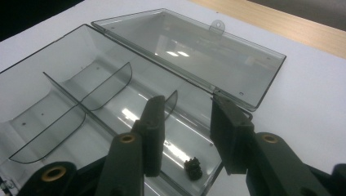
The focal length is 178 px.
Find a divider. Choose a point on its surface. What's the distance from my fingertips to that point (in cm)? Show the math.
Where the fingertips would meet: at (186, 108), depth ~ 11.2 cm
Divider: at (106, 87), depth ~ 16.8 cm
Ahead = object depth - fingertip depth = 16.8 - 11.2 = 5.6 cm
Right of the fingertips ~ -7.1 cm
Down from the fingertips ~ -1.7 cm
Distance = sqrt(ahead**2 + right**2 + down**2) = sqrt(5.6**2 + (-7.1)**2 + (-1.7)**2) = 9.2 cm
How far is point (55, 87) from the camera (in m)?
0.178
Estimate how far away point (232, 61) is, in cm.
20.6
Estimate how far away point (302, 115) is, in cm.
16.4
